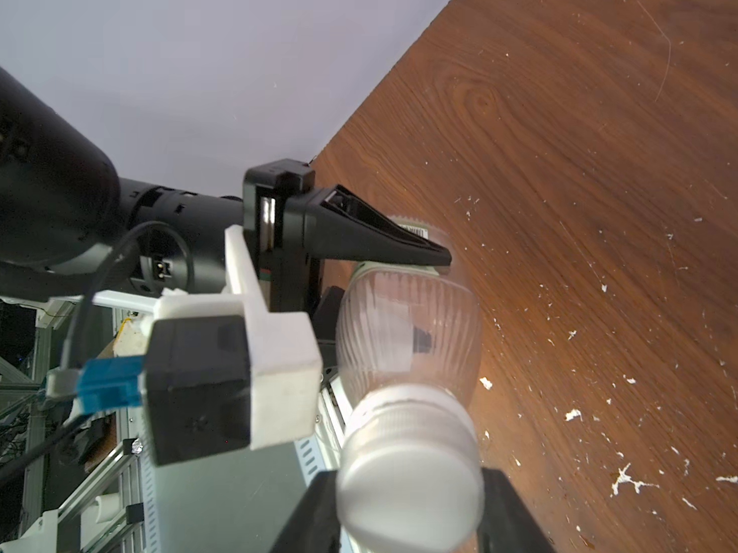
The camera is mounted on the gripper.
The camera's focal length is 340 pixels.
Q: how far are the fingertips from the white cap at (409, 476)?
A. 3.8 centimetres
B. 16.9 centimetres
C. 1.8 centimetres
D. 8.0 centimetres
C.
